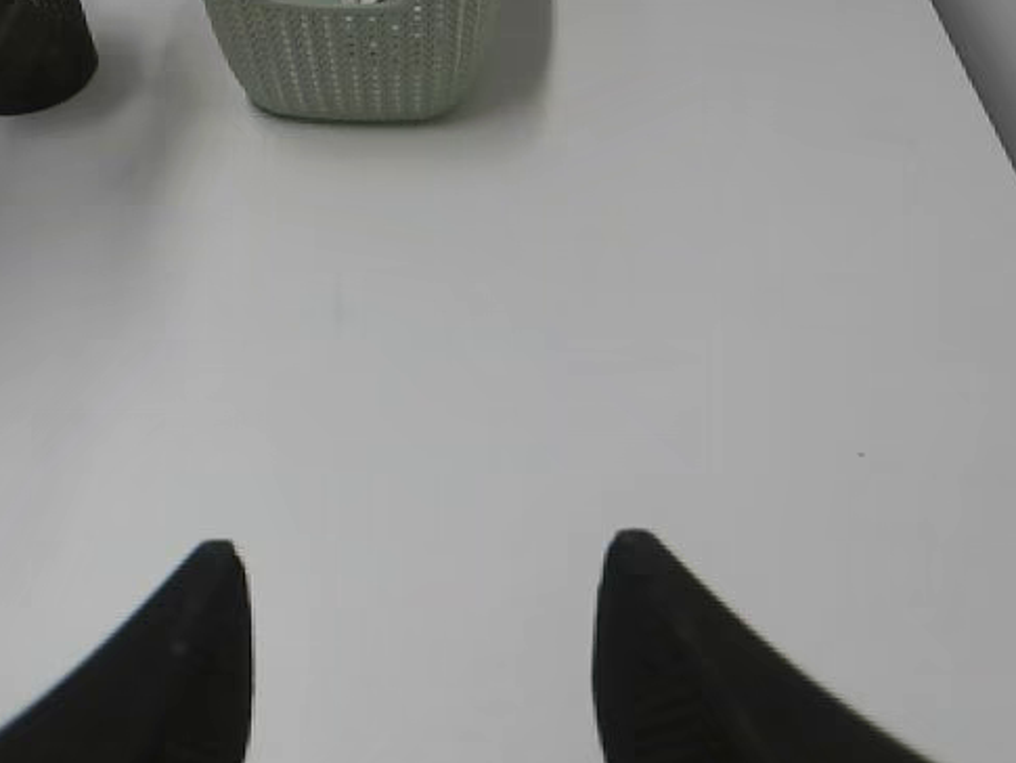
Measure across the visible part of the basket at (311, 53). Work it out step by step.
True size ≈ 13.2 cm
Opposite edges: (214, 29), (491, 29)
Size in pixels = 491 - 214 = 277 px
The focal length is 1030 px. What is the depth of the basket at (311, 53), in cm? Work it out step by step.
Depth = focal length × true size / size in pixels = 1030 × 13.2 / 277 = 49.1 cm
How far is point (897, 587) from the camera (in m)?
0.36
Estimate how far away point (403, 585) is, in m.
0.37
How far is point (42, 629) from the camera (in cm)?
36.0
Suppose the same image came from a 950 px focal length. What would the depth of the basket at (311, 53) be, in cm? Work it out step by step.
Depth = focal length × true size / size in pixels = 950 × 13.2 / 277 = 45.3 cm
